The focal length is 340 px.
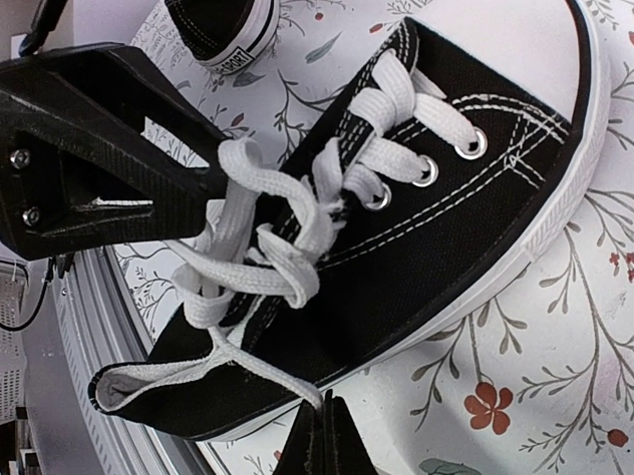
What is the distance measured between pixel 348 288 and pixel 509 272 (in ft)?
0.16

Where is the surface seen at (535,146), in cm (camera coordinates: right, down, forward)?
(5.8, -2.4, 7.6)

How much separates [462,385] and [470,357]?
0.01 meters

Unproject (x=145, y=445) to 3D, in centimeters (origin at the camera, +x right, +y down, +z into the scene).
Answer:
(-12.3, 15.0, 19.3)

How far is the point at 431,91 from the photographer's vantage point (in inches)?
3.57

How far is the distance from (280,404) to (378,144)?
9.3cm

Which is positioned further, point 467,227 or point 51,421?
point 51,421

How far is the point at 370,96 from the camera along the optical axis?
9.0 centimetres

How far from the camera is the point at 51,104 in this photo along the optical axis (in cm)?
6.9

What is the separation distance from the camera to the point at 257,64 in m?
0.21

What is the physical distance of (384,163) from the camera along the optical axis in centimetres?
8.9

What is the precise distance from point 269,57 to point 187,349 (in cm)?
18.0

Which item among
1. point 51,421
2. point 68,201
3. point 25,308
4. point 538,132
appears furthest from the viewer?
point 25,308

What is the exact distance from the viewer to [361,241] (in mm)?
105

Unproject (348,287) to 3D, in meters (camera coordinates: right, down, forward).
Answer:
(0.010, 0.015, 0.105)

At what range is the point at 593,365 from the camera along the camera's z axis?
78 mm

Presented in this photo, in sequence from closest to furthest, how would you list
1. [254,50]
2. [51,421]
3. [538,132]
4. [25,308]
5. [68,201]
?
[538,132], [68,201], [254,50], [51,421], [25,308]

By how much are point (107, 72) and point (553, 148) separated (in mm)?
150

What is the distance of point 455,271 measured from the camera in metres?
0.09

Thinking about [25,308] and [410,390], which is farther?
[25,308]

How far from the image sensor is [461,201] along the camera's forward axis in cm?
8.8

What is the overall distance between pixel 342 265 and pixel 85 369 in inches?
12.39

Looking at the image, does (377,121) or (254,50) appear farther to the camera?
(254,50)
